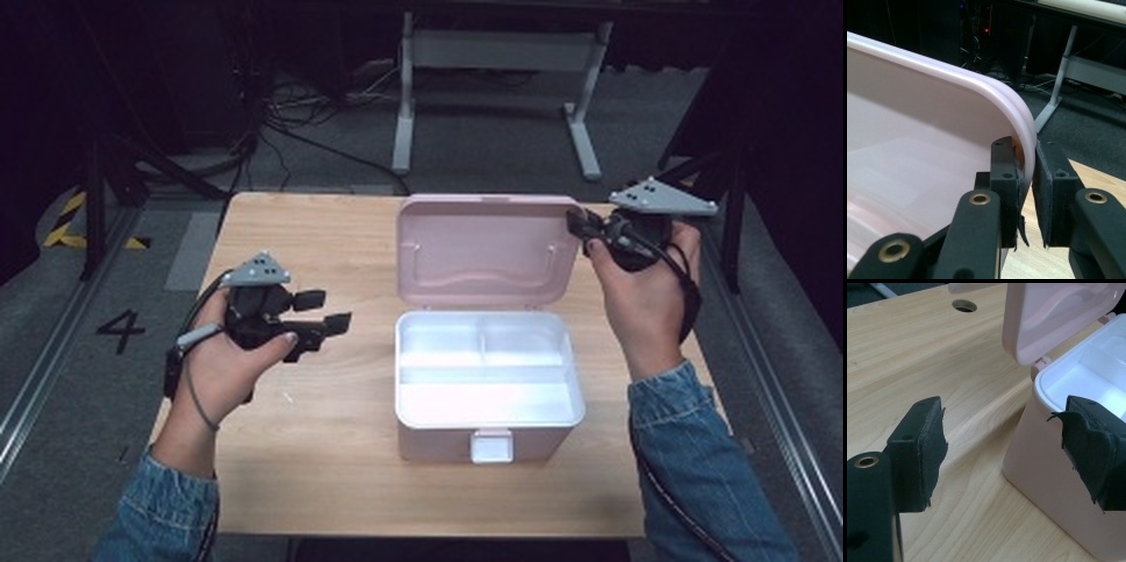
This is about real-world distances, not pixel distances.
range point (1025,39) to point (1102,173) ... 1.5 m
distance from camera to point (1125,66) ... 1.5 m
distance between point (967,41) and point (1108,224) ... 1.8 m
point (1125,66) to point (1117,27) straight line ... 0.8 m
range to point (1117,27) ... 0.9 m
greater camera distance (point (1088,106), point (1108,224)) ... point (1088,106)
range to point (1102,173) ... 0.4 m
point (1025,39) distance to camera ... 1.7 m
